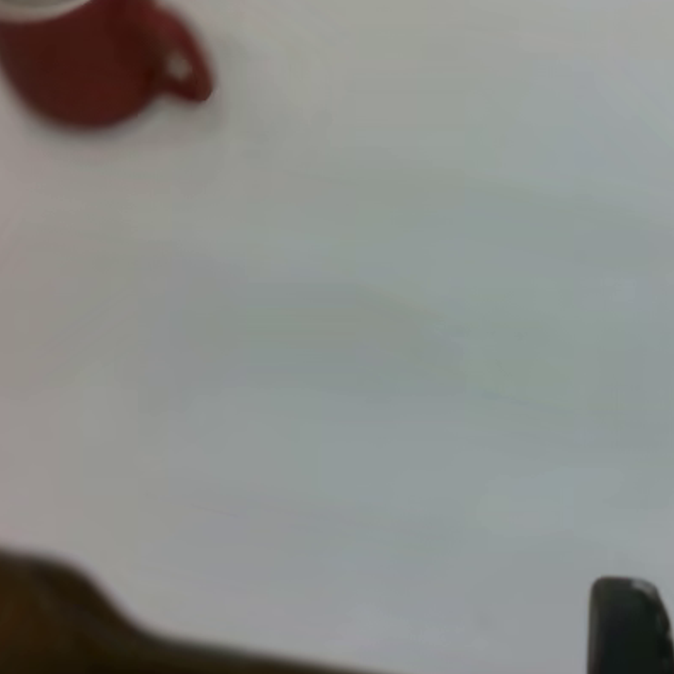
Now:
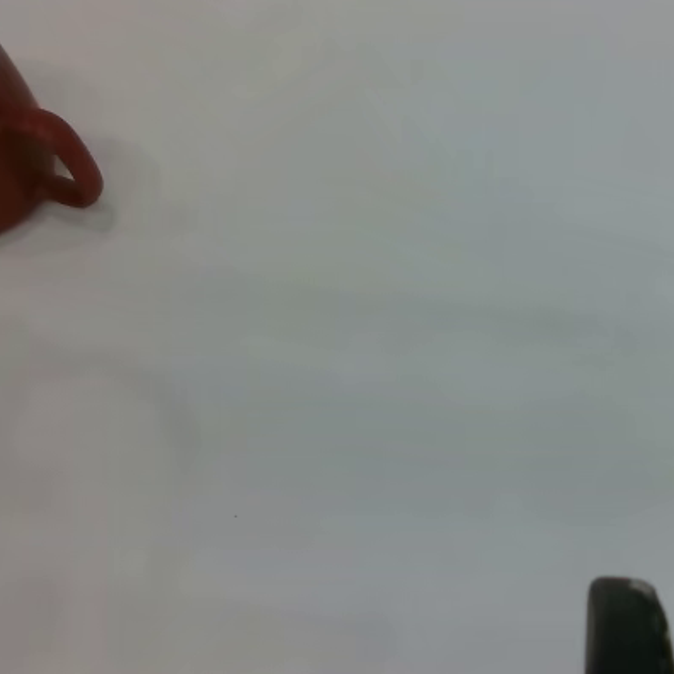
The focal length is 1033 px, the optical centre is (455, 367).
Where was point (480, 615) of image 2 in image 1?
[543, 532]
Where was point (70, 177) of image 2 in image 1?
[185, 74]
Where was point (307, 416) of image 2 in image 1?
[393, 327]
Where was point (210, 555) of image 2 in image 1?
[293, 450]
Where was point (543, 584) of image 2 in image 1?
[606, 510]
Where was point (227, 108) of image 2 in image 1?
[337, 13]
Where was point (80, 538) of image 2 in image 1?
[176, 422]
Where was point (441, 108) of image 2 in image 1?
[549, 28]
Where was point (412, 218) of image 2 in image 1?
[510, 140]
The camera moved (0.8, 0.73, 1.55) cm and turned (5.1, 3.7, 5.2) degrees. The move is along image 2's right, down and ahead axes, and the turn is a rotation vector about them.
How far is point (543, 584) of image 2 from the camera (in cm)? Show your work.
Same point in image 1: (606, 510)
Lens distortion: small
With the camera's turn undone = (606, 510) rotated by (-5.1, -3.7, -5.2) degrees = (557, 592)
Disparity in x = 557 - 543 = 14 px
Pixels from centre = 557 - 455 = 102 px
Depth = (focal length × move right - pixels from centre × move ahead) / disparity = (1033 × 0.8 - 102 × 1.55) / 14 = (826.4 - 158.1) / 14 = 668.3 / 14 = 47.7 cm
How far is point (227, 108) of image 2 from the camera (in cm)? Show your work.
Same point in image 1: (337, 13)
Lens distortion: small
With the camera's turn undone = (337, 13) rotated by (-5.1, -3.7, -5.2) degrees = (246, 125)
Disparity in x = 246 - 227 = 19 px
Pixels from centre = 246 - 455 = -209 px
Depth = (focal length × move right - pixels from centre × move ahead) / disparity = (1033 × 0.8 - (-209) × 1.55) / 19 = (826.4 - (-323.95)) / 19 = 1150.35 / 19 = 60.5 cm
